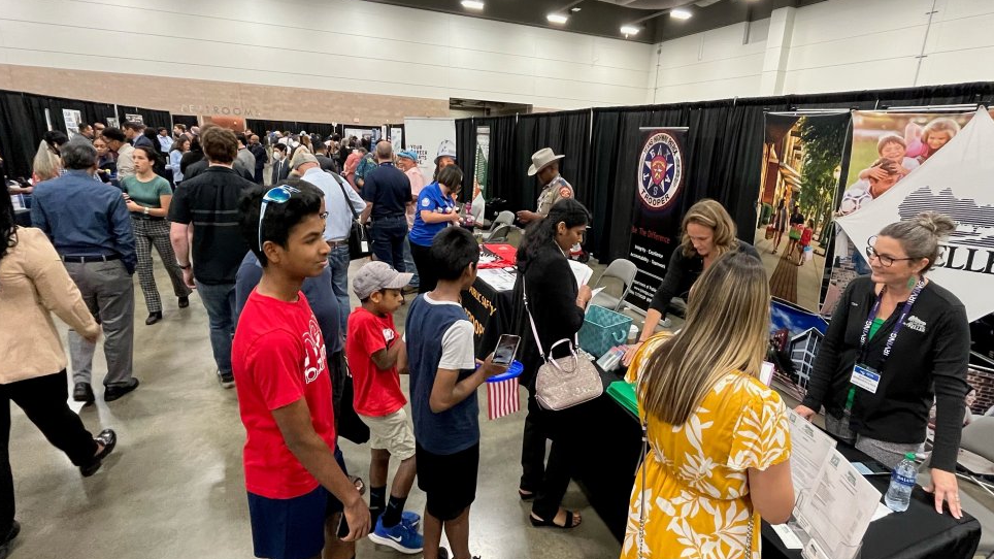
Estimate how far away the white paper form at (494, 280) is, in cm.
387.3
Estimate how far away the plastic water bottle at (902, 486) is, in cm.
154.5
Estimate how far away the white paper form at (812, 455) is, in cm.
138.3
